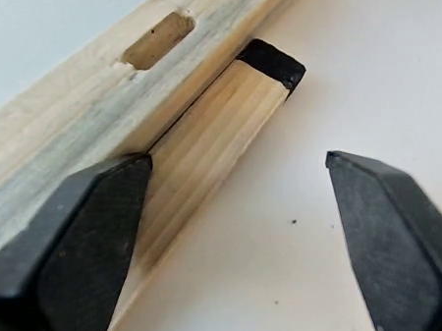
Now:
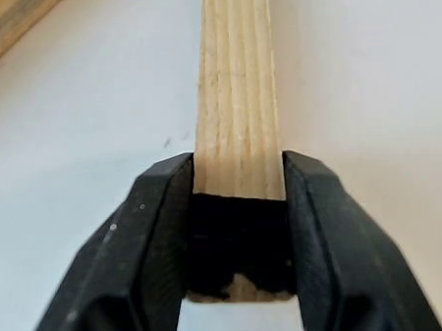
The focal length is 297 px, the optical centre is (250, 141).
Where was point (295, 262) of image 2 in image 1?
on the gripper
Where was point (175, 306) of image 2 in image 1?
on the gripper
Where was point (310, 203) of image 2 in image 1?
on the gripper
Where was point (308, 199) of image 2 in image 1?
on the gripper
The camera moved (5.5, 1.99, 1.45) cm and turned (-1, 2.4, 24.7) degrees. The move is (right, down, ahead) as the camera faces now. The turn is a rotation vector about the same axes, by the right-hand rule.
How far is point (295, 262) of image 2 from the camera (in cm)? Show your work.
Same point in image 1: it moves with the camera, so can't triangulate
Depth ≈ 7.6 cm
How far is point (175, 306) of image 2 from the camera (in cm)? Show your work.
Same point in image 1: it moves with the camera, so can't triangulate
Depth ≈ 6.9 cm
